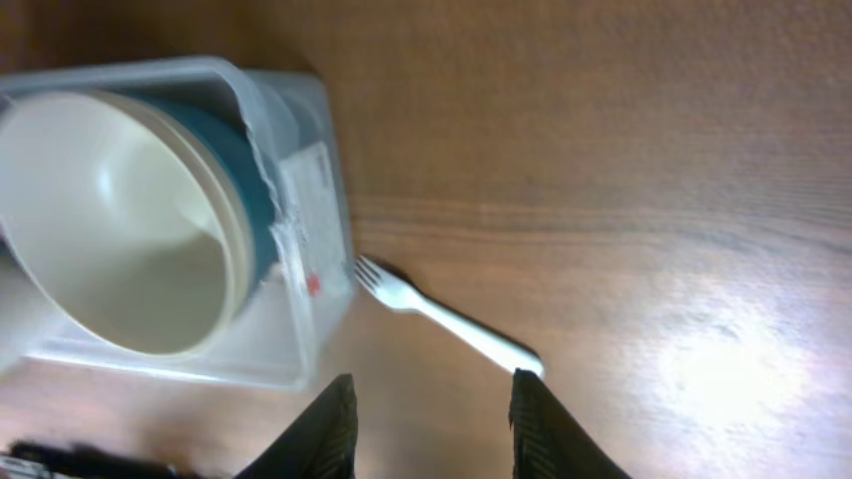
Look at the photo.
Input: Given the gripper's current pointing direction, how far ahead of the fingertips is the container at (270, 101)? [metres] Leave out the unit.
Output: 0.141
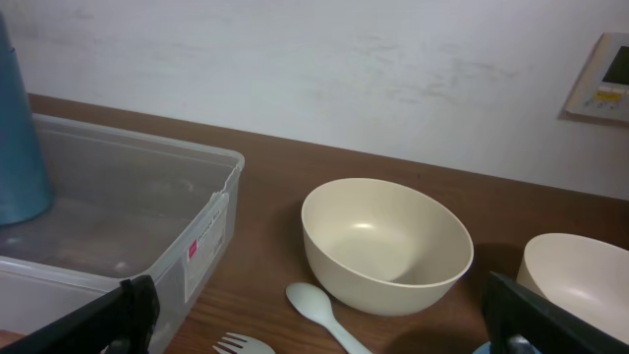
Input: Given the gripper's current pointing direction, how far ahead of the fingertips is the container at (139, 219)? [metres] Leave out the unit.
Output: 0.240
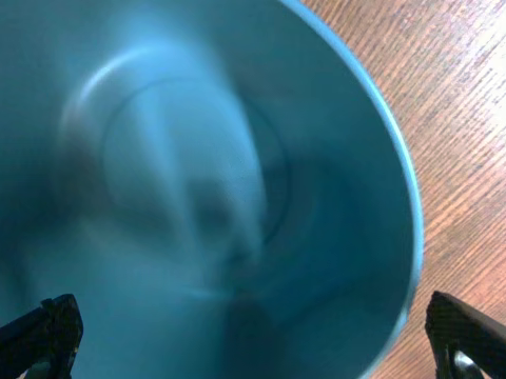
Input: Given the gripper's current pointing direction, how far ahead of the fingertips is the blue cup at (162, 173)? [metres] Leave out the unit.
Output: 0.080
